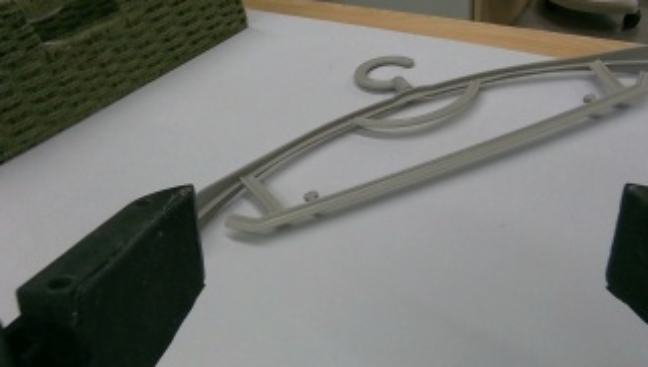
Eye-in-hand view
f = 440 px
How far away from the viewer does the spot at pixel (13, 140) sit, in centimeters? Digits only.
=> 42.1
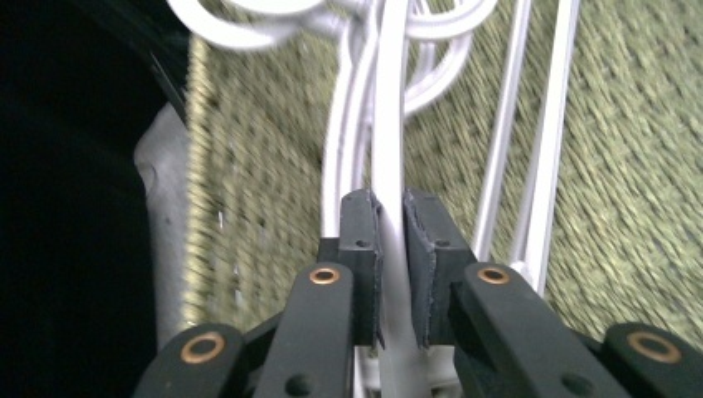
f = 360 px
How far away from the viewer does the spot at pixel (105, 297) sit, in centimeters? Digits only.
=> 88.1
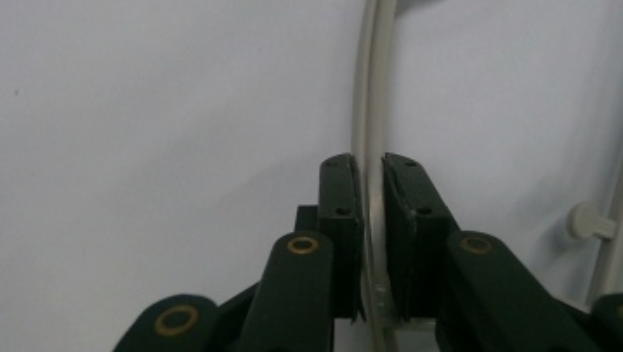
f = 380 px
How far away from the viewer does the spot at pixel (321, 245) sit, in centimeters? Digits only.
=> 7.1
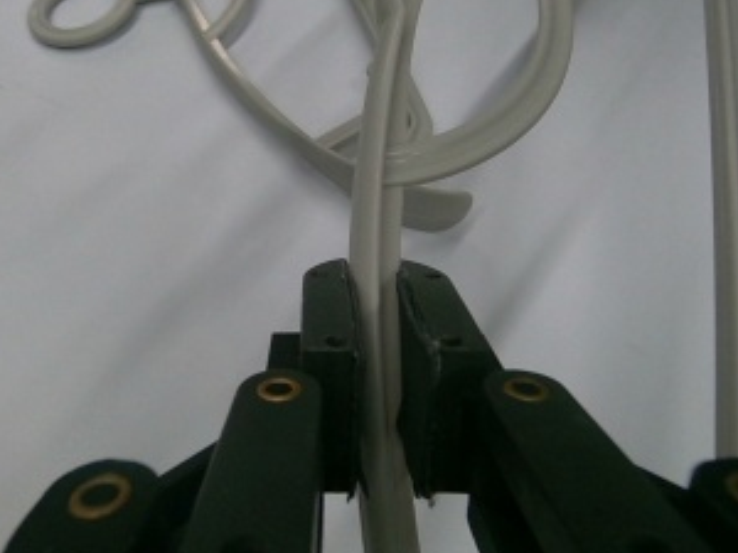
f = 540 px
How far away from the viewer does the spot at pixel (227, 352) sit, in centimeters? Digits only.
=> 20.7
